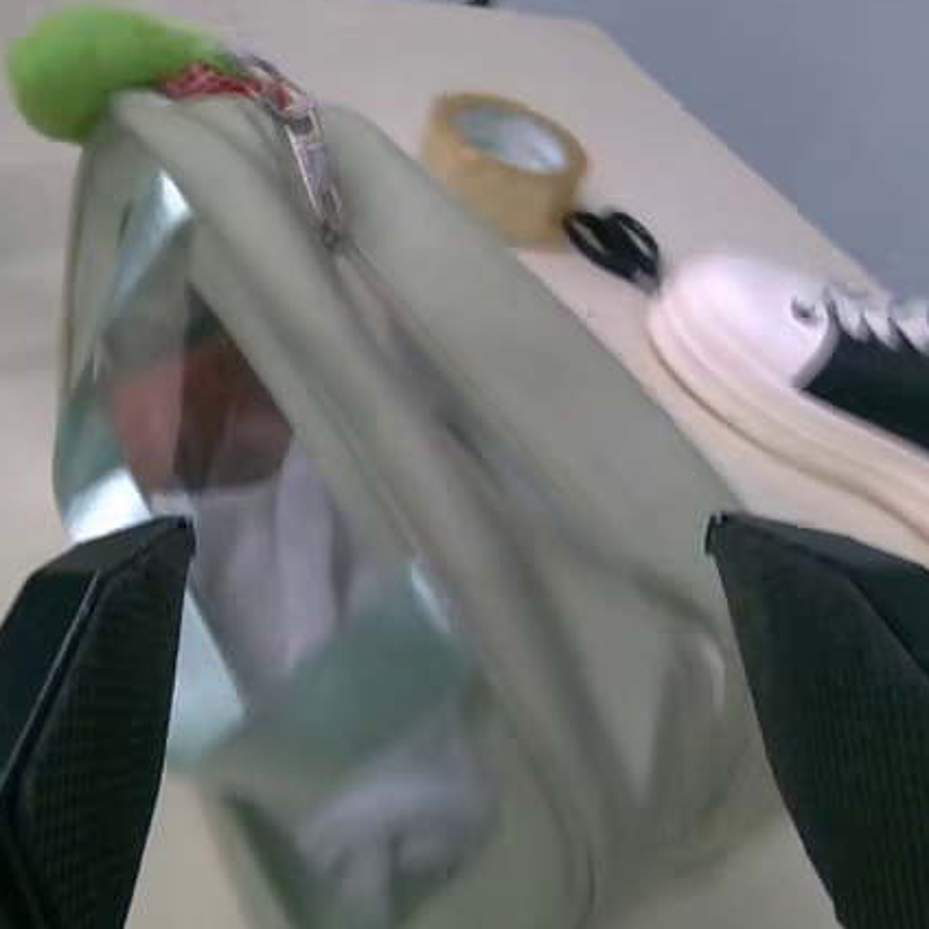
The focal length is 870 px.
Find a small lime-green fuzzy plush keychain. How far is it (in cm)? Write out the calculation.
Position in the image: (86, 53)
Opposite edges: (15, 102), (176, 26)
Span in the image = sqrt((176 - 15)^2 + (102 - 26)^2) = 178 px
Real span: about 4.8 cm
Depth = focal length * real span / span in the image = 870 * 4.8 / 178 = 23.5 cm
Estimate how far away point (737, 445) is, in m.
0.46
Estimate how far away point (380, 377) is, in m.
0.17
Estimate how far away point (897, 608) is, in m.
0.07
